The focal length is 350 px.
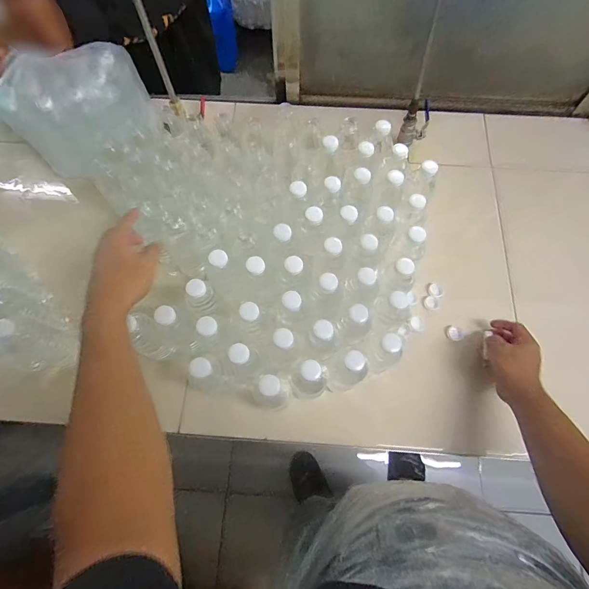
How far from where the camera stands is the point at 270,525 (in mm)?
1318

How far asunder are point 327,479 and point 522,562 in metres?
1.16

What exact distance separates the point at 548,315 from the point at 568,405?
1.004 feet

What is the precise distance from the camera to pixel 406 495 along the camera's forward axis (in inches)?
15.04

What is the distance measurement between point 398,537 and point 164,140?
0.68 meters

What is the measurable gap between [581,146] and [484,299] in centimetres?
45.1

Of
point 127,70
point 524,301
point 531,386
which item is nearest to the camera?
point 531,386

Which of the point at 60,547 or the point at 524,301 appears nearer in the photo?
the point at 60,547

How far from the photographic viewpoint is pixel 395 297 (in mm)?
497

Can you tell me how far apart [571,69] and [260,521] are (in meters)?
1.66

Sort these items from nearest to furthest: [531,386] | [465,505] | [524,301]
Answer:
[465,505], [531,386], [524,301]

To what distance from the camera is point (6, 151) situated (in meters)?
0.88

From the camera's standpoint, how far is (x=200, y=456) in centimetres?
135.8

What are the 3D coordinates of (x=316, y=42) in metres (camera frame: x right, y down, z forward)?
(0.050, -0.565, 0.789)

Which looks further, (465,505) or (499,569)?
(465,505)

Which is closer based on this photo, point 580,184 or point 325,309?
point 325,309

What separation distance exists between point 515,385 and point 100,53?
94.5 cm

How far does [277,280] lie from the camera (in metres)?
0.58

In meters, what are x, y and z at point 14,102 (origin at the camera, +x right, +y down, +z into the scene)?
(-0.504, -0.346, 0.634)

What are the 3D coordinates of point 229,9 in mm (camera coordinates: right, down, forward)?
(-392, -1719, 2127)

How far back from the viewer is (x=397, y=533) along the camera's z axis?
0.32m

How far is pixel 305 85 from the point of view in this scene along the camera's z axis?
85.9cm

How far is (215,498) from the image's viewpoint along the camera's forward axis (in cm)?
133.7
